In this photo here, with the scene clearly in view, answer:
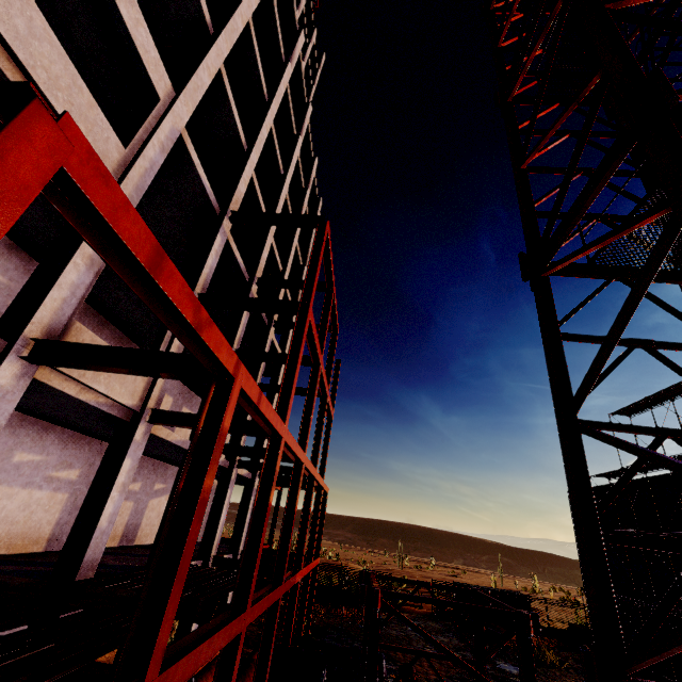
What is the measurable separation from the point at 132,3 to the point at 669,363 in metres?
12.6

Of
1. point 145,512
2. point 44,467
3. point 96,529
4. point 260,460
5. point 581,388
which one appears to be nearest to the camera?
point 581,388

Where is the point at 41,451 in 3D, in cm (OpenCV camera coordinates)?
(-957, 352, 1088)

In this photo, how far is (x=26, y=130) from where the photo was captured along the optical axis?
203 centimetres

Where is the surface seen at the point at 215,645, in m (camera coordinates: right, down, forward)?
(-2.10, 5.11, 5.73)

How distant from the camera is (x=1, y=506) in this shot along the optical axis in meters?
9.84

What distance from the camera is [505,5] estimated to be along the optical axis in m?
8.53

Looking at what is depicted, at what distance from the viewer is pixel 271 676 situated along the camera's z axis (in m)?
11.7

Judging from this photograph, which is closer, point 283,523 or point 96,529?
point 96,529

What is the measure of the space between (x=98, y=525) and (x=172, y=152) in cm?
1079

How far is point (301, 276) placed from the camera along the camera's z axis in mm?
26781

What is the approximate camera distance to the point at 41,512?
11070mm

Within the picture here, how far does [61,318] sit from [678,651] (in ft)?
30.8

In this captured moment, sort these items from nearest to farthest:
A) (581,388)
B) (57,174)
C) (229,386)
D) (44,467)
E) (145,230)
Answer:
1. (57,174)
2. (145,230)
3. (581,388)
4. (229,386)
5. (44,467)

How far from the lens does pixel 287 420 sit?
9.32 meters

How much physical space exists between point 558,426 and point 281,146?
24343 mm

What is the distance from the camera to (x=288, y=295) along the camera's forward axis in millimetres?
24125

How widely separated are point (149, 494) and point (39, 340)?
44.8 feet

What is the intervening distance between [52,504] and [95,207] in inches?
533

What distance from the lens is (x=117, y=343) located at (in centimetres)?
1370

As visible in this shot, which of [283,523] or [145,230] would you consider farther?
[283,523]

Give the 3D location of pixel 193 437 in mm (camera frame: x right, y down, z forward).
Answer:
(-2186, 1428, 5051)

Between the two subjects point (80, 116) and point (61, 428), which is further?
point (61, 428)
